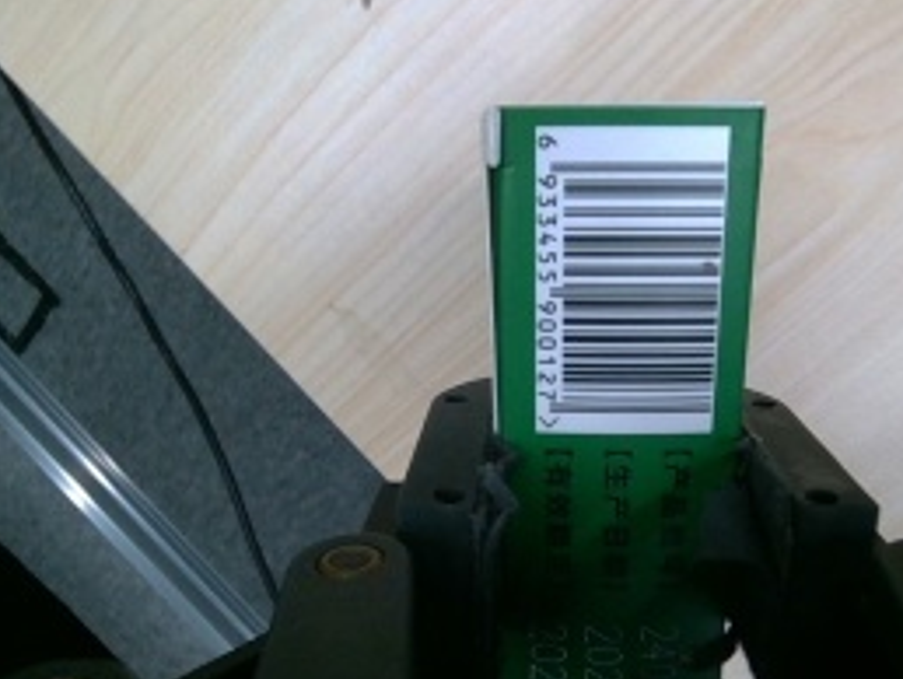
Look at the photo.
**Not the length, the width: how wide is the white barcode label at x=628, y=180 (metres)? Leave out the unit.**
0.020

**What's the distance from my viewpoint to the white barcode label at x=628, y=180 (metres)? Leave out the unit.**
0.082

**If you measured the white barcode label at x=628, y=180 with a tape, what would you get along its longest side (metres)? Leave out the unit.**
0.034

